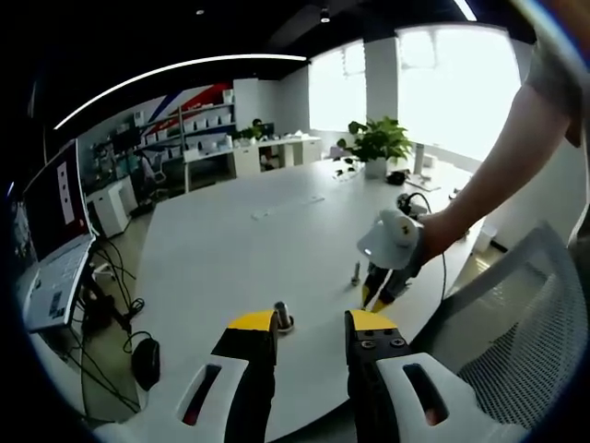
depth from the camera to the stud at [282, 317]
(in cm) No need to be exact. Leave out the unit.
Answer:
28
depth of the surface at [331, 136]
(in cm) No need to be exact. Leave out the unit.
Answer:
396
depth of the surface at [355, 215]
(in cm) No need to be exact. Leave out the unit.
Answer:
66
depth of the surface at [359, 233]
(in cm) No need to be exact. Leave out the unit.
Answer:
56
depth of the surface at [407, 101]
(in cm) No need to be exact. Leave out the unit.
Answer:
224
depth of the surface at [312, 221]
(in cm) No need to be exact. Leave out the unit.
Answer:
64
